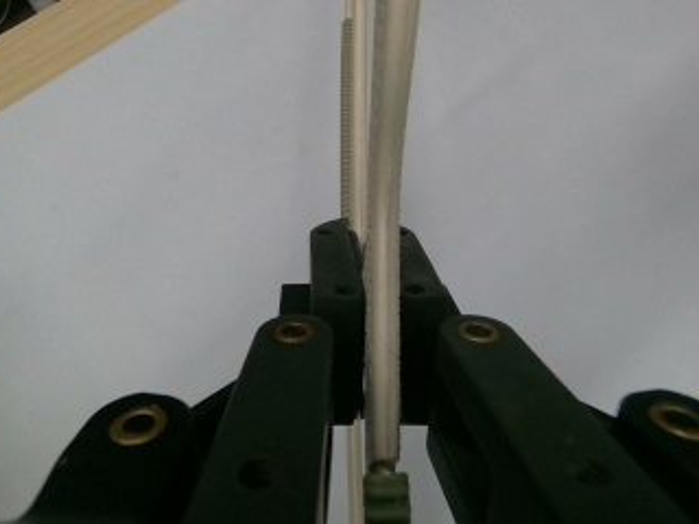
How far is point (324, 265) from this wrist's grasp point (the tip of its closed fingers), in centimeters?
1.6

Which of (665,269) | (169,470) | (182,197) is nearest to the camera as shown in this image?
(169,470)

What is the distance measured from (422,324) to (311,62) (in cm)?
20.2

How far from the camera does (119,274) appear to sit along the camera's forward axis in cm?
20.5

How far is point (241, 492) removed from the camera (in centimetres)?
4.8

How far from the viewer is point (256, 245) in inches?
8.08

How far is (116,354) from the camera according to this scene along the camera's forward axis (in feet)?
0.622

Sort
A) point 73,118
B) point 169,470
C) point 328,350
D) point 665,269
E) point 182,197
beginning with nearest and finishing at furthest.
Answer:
point 169,470 < point 328,350 < point 665,269 < point 182,197 < point 73,118

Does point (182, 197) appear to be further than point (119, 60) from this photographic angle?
No

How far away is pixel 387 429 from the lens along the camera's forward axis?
76 millimetres

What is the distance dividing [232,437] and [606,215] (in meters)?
0.189

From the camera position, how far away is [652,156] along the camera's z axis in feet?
0.681

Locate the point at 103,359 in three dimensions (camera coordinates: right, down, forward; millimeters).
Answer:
(-101, 40, 189)

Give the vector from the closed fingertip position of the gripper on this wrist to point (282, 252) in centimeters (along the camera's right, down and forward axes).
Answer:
(-3.3, -0.6, 9.1)

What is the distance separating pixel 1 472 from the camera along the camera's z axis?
17.4 centimetres

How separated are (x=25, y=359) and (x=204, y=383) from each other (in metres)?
0.081

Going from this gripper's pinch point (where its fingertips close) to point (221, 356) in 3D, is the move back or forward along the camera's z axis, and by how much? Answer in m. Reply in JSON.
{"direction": "forward", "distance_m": 0.074}

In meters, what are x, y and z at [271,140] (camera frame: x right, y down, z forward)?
(-0.038, -0.059, 0.229)

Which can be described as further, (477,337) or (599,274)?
(599,274)

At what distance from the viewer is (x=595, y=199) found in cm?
20.1

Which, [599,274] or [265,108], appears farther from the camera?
[265,108]

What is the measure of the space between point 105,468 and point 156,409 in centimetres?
1.1

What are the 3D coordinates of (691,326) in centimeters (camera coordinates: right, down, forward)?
(12.4, 2.3, 17.7)

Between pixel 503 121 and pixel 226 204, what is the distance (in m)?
0.134

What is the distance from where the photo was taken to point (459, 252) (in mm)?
196

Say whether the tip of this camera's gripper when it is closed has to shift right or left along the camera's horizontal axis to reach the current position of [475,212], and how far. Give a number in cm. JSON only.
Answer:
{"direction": "right", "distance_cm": 4.8}

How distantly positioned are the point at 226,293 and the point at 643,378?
0.524 feet
